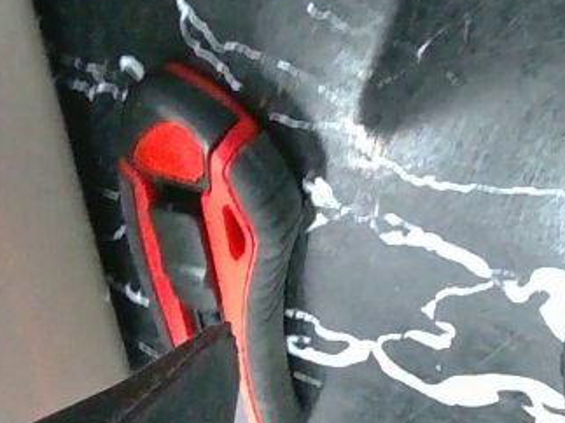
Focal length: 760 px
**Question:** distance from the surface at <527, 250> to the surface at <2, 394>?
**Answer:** 12.8 centimeters

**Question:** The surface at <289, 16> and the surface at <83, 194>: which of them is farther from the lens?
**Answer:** the surface at <83, 194>

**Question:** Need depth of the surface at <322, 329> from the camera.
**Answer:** 20.6 centimeters

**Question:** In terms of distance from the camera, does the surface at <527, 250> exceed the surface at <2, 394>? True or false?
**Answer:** false

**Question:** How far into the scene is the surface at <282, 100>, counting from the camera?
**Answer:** 16.1 centimeters

